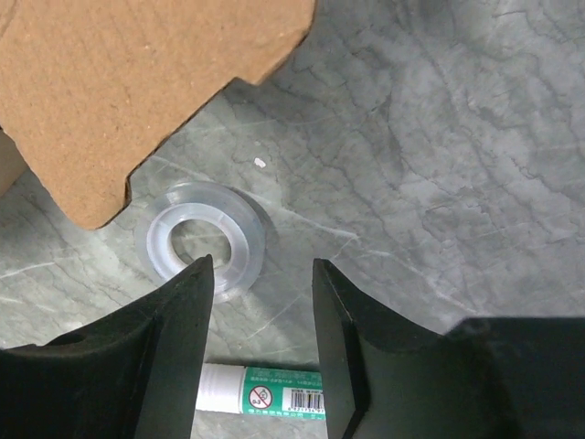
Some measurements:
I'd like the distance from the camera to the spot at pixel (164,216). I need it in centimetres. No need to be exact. 15 centimetres or so.
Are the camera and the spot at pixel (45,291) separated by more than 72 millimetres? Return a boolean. true
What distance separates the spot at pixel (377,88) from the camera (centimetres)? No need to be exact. It's 13 centimetres away.
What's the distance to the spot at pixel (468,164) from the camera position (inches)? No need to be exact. The spot at pixel (468,164) sits about 5 inches away.
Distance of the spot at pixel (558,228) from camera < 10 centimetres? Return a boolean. false
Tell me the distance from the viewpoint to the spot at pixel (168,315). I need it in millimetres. It's about 89 millimetres away.
